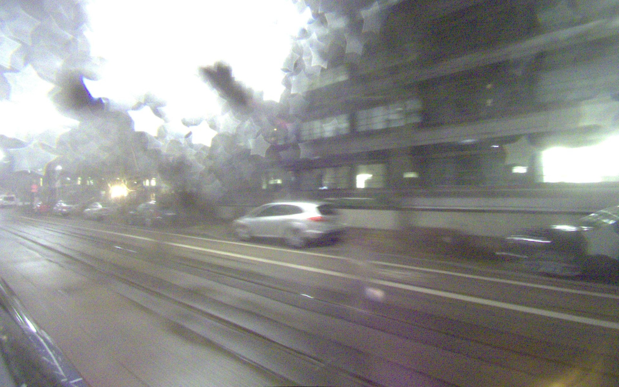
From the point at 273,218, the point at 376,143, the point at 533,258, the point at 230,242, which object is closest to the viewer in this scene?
the point at 533,258

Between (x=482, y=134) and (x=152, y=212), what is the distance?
19.6 meters

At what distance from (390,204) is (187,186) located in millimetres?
33828

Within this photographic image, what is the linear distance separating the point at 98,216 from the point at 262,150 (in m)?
14.3

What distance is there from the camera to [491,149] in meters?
17.8

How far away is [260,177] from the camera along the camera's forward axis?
3307cm

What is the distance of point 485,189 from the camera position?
62.8 feet

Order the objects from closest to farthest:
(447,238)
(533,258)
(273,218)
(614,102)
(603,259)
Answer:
1. (603,259)
2. (533,258)
3. (447,238)
4. (273,218)
5. (614,102)

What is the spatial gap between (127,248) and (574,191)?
2036 cm

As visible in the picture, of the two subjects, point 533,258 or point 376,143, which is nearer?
point 533,258

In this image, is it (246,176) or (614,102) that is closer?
(614,102)

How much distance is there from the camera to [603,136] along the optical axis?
14.8 meters

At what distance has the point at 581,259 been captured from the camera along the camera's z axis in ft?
19.7

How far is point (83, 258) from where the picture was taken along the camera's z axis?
846 centimetres

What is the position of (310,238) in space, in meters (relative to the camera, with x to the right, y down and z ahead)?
(0.18, 1.40, 10.01)

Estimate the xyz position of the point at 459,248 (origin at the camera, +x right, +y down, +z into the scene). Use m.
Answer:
(3.76, 1.32, 7.79)

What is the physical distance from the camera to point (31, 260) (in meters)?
8.04

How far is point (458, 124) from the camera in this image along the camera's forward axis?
20098 mm

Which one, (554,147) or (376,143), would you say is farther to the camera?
(376,143)

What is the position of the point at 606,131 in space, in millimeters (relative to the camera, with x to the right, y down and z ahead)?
(14813, -2907, 15773)

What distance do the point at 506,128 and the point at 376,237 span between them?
45.4 ft

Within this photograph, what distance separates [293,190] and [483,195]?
47.1 feet

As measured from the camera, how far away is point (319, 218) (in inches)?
393
